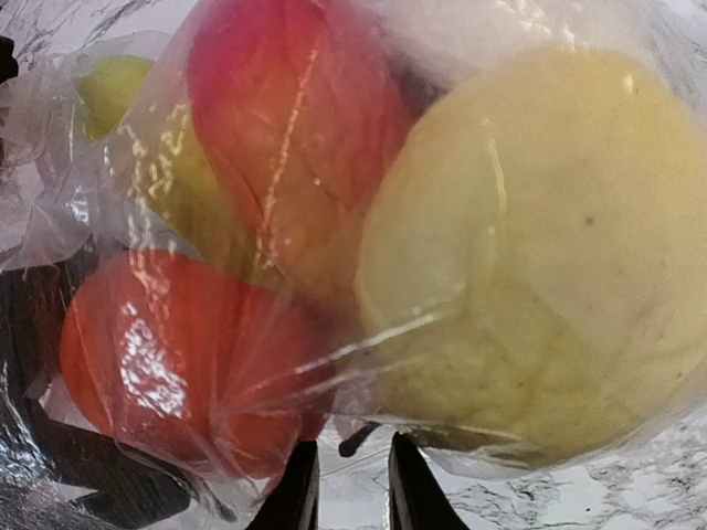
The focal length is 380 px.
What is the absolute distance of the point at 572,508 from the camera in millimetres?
150

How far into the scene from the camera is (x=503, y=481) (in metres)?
0.162

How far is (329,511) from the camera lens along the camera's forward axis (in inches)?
7.26

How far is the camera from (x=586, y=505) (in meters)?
0.148

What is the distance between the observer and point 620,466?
0.476 feet

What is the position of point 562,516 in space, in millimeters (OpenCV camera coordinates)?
(118, 138, 151)

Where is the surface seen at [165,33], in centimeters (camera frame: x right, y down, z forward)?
(-14.2, -18.0, 24.0)

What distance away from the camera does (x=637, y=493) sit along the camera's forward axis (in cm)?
14.0

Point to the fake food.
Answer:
(276,166)

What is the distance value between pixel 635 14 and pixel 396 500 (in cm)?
27.7

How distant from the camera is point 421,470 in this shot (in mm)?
74

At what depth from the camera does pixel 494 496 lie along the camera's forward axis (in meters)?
0.162
